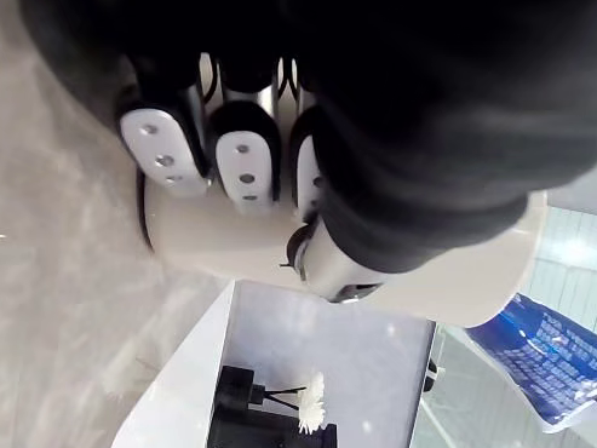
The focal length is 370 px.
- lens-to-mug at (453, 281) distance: 5.3 in
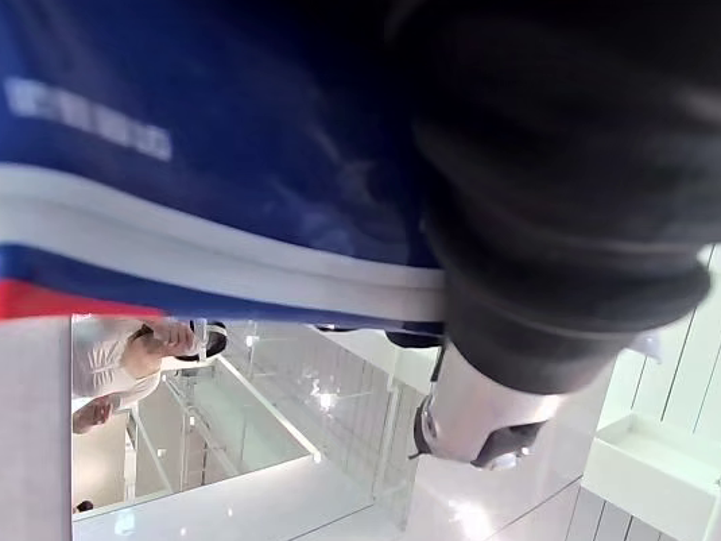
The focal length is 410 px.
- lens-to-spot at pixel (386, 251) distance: 2.8 in
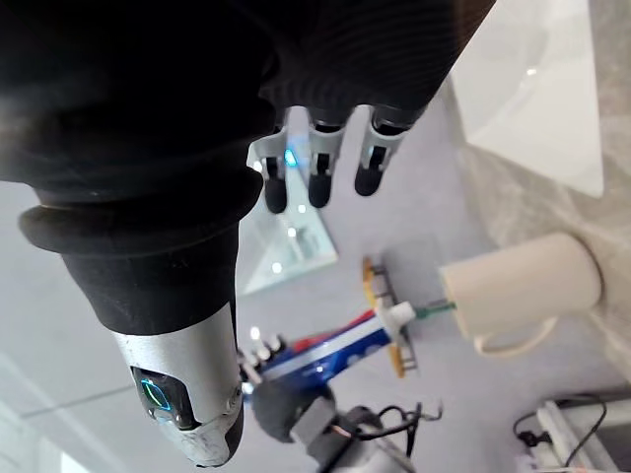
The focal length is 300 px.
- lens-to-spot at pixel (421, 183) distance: 24.3 in
